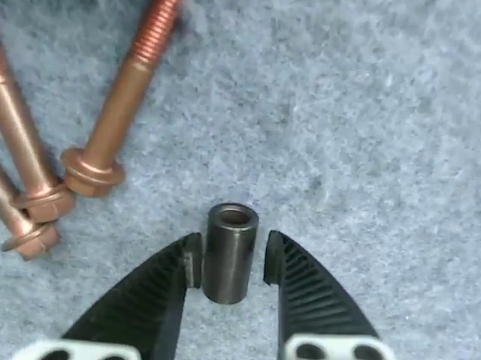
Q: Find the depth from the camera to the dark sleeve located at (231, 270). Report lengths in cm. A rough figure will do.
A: 11 cm
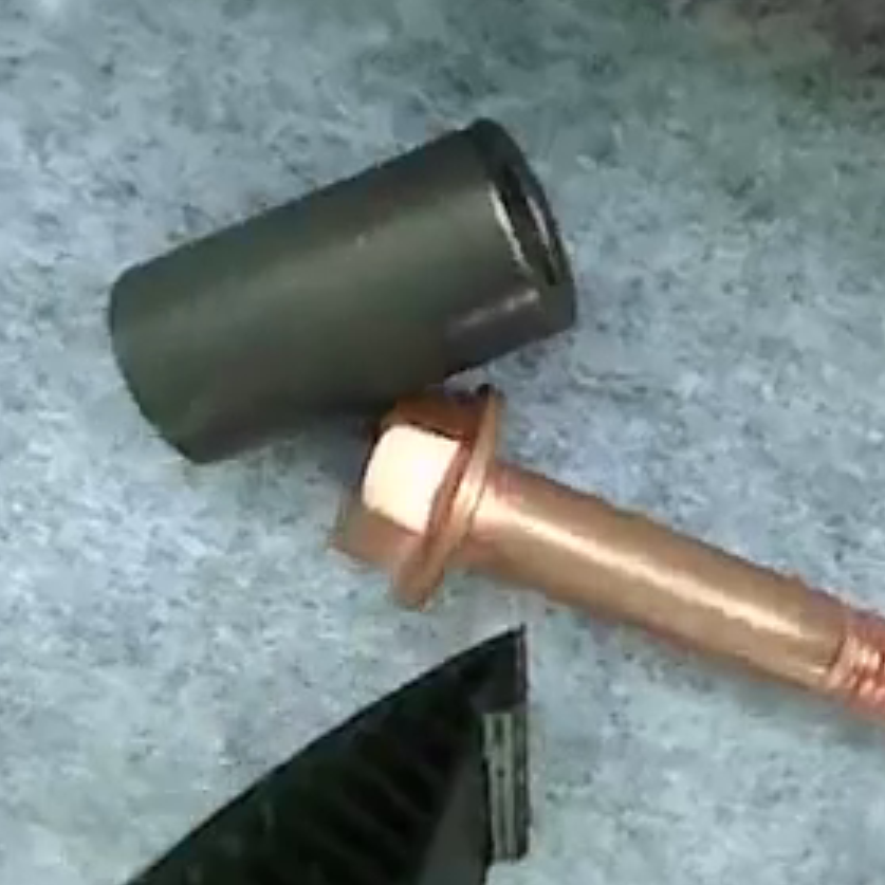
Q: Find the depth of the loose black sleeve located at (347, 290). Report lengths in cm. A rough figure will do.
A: 11 cm
